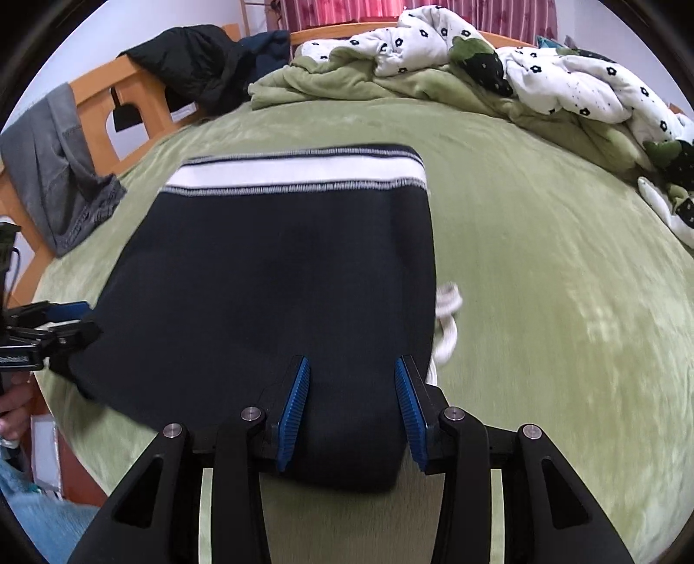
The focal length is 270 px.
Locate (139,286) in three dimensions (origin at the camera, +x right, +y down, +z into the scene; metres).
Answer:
(-0.187, -0.008, 0.180)

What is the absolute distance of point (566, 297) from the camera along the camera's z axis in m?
0.18

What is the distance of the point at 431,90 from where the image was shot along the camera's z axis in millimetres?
491

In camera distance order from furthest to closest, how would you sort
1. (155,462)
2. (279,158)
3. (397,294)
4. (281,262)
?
1. (279,158)
2. (281,262)
3. (397,294)
4. (155,462)

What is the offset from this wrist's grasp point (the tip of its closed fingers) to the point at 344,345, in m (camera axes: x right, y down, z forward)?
(-0.005, -0.011, 0.004)

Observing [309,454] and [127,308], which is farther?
[127,308]

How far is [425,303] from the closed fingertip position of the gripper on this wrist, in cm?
5.0

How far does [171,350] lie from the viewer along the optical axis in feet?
0.48

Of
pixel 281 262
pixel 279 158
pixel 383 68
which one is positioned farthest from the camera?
pixel 383 68

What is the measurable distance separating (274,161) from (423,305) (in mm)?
181

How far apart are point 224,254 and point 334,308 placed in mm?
100

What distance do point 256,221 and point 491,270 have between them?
0.630 ft

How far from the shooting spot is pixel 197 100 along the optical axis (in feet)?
1.94

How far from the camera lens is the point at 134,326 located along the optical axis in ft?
0.52

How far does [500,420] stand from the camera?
13.2cm

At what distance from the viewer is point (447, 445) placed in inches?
2.62

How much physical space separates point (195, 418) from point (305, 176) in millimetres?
187

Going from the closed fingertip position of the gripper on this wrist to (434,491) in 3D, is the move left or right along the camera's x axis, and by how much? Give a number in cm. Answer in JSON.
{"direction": "right", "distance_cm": 4.4}

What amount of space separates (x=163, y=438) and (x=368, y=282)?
0.12 meters

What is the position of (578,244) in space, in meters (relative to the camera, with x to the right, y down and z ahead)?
(0.254, -0.058, 0.216)

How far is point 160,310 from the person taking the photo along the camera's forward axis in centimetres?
16.4

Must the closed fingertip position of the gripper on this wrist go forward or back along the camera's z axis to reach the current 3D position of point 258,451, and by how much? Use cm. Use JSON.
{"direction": "back", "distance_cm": 6.6}

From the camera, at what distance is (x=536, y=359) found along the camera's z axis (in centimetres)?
15.1

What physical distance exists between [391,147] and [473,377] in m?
0.18

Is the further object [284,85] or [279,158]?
[284,85]

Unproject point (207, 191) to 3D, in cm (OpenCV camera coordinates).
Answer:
(-13.9, -10.1, 21.7)

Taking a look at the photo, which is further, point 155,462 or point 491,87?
point 491,87
